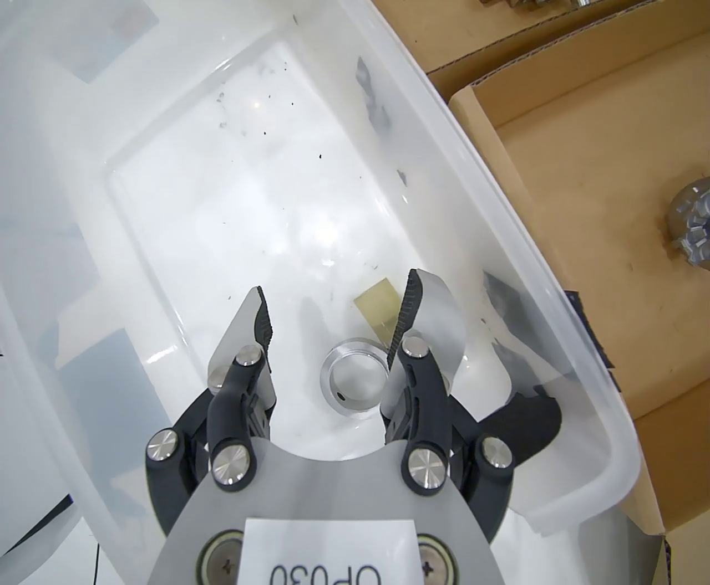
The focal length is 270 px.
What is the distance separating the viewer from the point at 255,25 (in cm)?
16.4

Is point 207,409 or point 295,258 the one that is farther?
point 295,258

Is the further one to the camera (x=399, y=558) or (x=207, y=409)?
(x=207, y=409)

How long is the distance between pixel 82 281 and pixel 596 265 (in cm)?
36.6

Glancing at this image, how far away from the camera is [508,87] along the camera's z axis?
0.113 metres

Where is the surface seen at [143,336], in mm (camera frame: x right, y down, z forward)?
(-151, 38, 206)

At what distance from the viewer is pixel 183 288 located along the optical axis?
0.198m

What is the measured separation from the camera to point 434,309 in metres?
0.097

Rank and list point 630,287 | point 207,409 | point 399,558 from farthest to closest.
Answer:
point 630,287 → point 207,409 → point 399,558

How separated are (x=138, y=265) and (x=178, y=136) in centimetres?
10.1

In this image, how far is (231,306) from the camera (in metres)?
0.192

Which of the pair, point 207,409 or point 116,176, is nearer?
point 207,409

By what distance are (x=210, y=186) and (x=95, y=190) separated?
0.336 ft

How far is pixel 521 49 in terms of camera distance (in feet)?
0.324

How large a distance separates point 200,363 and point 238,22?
23.1 centimetres

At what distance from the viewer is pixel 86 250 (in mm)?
213

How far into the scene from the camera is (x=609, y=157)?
0.147 metres

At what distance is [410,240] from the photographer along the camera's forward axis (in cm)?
16.8

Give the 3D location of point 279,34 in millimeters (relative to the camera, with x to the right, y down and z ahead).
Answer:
(-40, -166, 170)

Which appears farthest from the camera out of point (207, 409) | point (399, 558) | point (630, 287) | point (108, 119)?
point (108, 119)

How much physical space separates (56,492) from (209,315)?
0.237 metres

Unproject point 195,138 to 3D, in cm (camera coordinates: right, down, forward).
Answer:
(-10.4, -10.7, 19.1)

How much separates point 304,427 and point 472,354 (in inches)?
4.75
